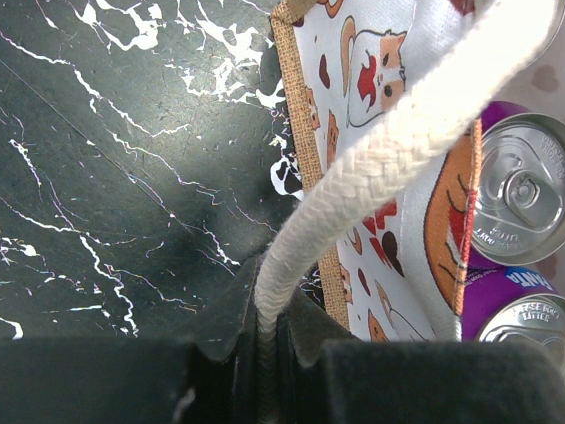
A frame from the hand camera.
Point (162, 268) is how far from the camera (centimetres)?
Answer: Looks like 22.8cm.
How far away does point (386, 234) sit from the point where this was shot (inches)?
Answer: Close to 5.3in.
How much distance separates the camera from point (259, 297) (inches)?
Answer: Approximately 3.9in.
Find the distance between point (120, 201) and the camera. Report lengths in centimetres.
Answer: The depth is 21.8cm.
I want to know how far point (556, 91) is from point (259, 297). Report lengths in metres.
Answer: roughly 0.214m
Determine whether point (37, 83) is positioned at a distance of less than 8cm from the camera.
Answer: no
